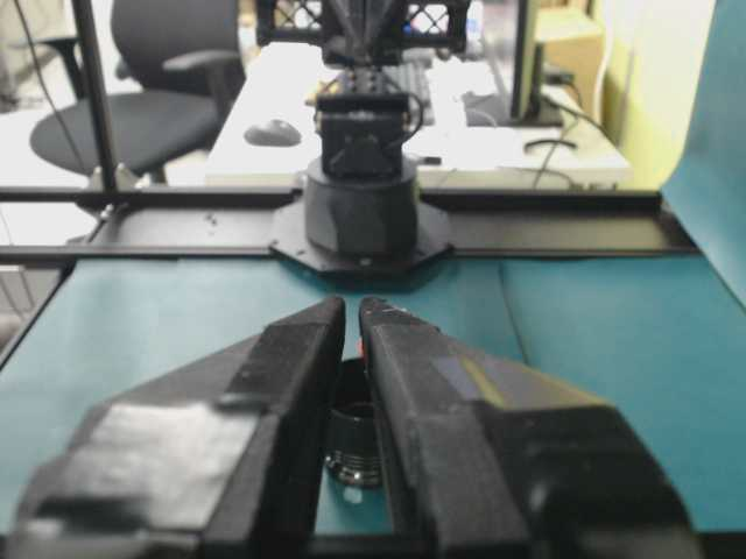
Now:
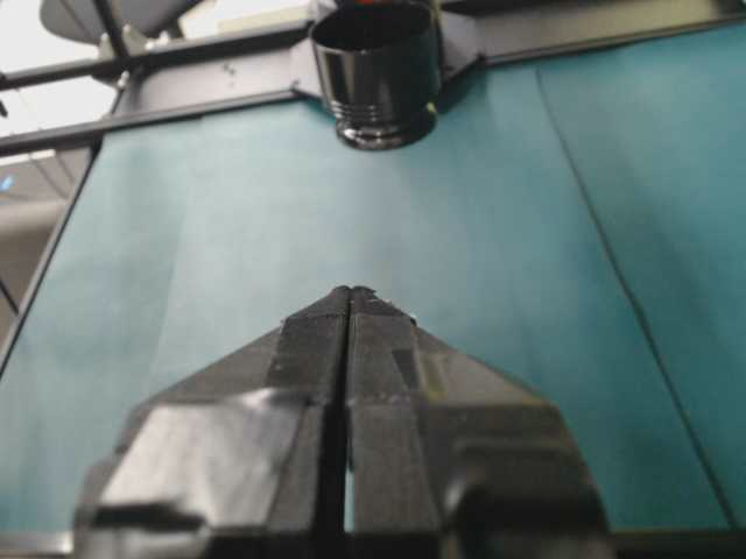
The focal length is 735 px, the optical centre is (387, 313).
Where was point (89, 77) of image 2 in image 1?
[72, 204]
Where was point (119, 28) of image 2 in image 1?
[114, 164]
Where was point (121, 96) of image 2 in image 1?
[102, 226]
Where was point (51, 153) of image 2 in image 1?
[18, 269]
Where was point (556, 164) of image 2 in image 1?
[511, 356]
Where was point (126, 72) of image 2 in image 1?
[111, 206]
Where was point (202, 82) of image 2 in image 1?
[183, 227]
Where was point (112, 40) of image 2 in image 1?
[104, 173]
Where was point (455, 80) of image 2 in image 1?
[423, 264]
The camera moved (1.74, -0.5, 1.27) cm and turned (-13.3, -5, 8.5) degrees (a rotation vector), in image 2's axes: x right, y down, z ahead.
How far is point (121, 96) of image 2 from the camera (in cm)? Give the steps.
In image 1: (102, 226)
Lens distortion: small
Without the rotation = (102, 226) rotated by (13.3, 5, -8.5) degrees = (139, 91)
Parallax in x = 139 - 121 = 18 px
Pixels from centre = 139 - 387 = -248 px
Depth = (focal length · move right - pixels from centre · move ahead) / parallax = (735 · 1.74 - (-248) · 1.27) / 18 = (1278.9 - (-314.96)) / 18 = 1593.86 / 18 = 88.5 cm
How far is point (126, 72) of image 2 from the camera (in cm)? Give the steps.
In image 1: (111, 206)
Lens distortion: small
Without the rotation = (111, 206) rotated by (13.3, 5, -8.5) degrees = (143, 69)
Parallax in x = 143 - 126 = 17 px
Pixels from centre = 143 - 387 = -244 px
Depth = (focal length · move right - pixels from centre · move ahead) / parallax = (735 · 1.74 - (-244) · 1.27) / 17 = (1278.9 - (-309.88)) / 17 = 1588.78 / 17 = 93.5 cm
